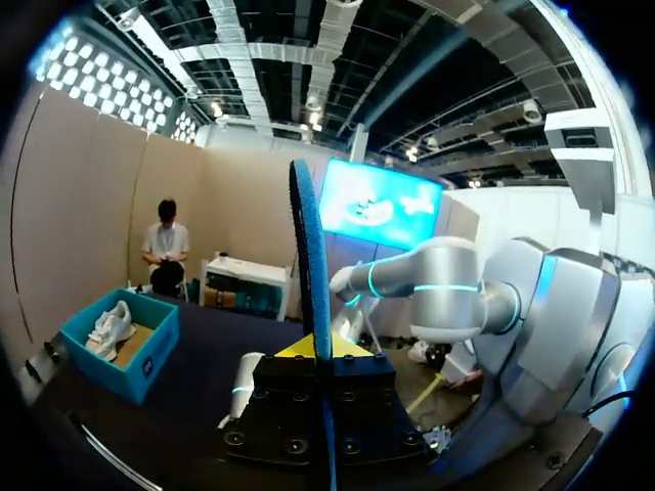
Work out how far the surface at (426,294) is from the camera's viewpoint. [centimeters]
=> Roughly 33.0 centimeters.
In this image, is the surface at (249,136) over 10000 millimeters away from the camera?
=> No.
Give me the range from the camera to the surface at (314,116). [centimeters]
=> Roughly 549.8 centimeters.
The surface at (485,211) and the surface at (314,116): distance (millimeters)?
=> Roughly 5267 millimeters.
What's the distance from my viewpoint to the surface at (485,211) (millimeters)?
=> Roughly 2424 millimeters.
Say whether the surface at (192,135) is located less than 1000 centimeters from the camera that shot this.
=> Yes.
